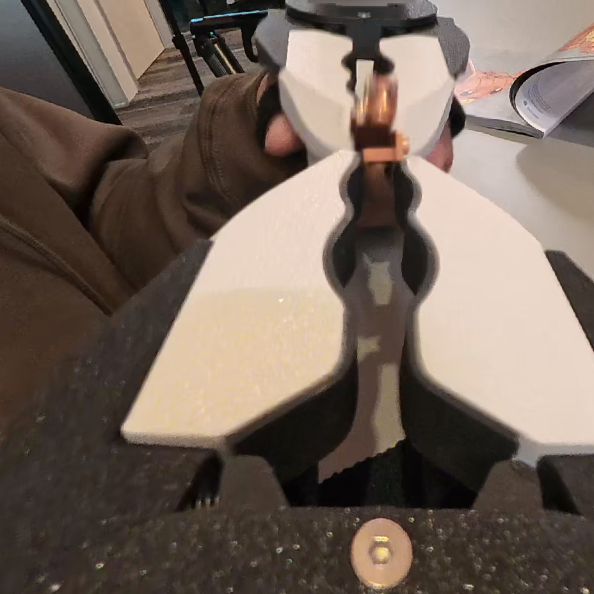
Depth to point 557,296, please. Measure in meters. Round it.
0.08m
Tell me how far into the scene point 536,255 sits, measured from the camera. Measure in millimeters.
89mm
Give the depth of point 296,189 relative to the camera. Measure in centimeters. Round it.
11cm
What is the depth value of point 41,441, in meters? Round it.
0.07m
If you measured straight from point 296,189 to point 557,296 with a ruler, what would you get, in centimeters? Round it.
6cm
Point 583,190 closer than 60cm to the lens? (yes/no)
Yes
